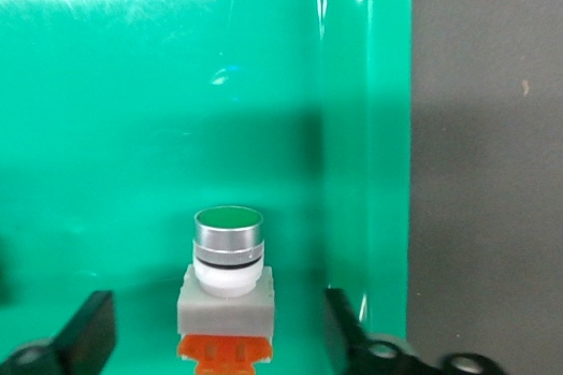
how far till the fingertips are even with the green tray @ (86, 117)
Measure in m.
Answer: Roughly 0.008m ahead of the tips.
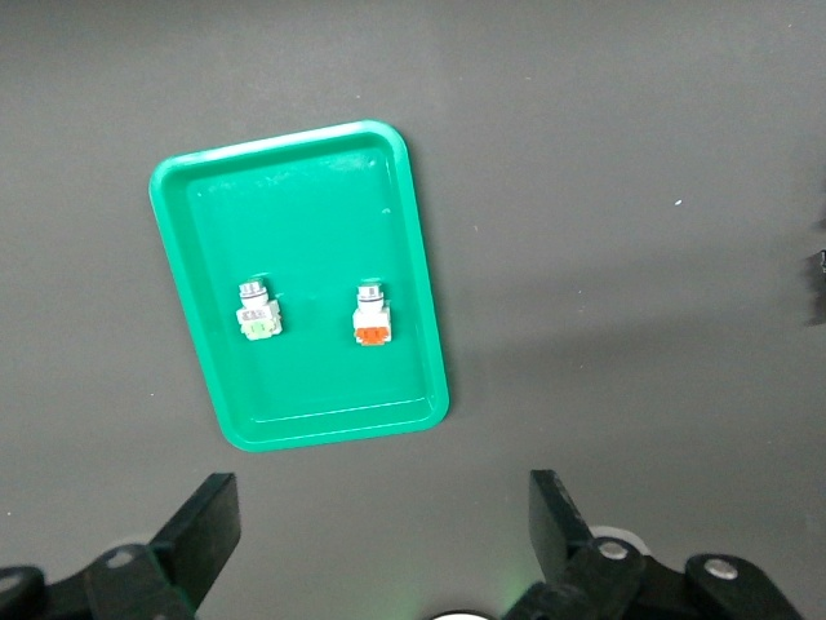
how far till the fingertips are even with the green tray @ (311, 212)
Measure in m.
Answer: Roughly 0.376m ahead of the tips.
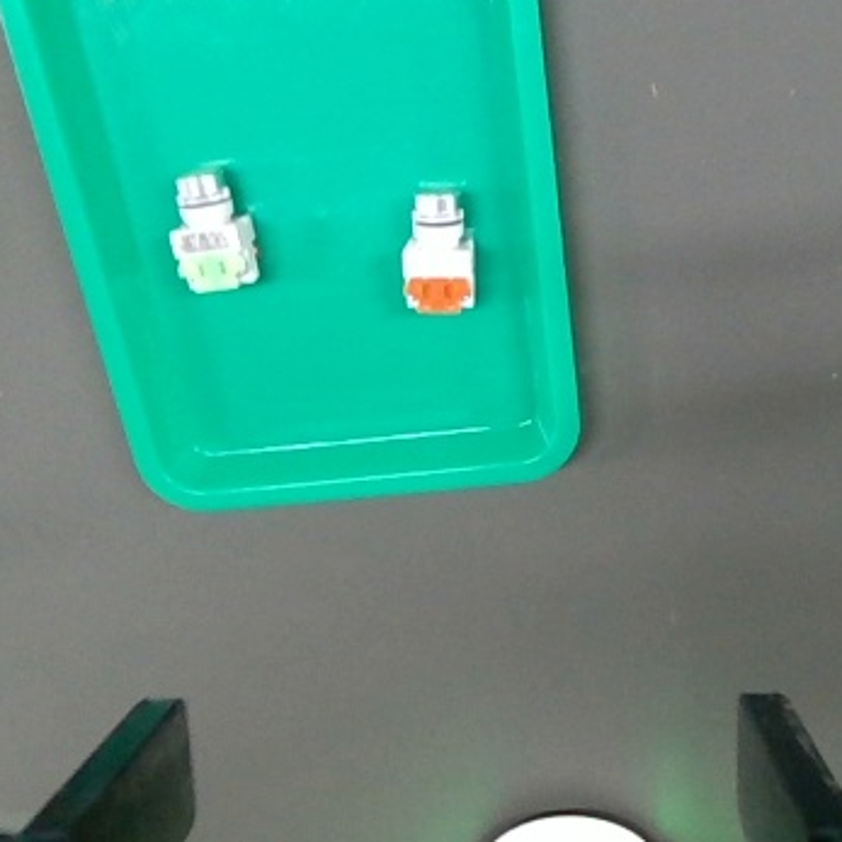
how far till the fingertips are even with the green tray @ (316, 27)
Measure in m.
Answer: Roughly 0.343m ahead of the tips.
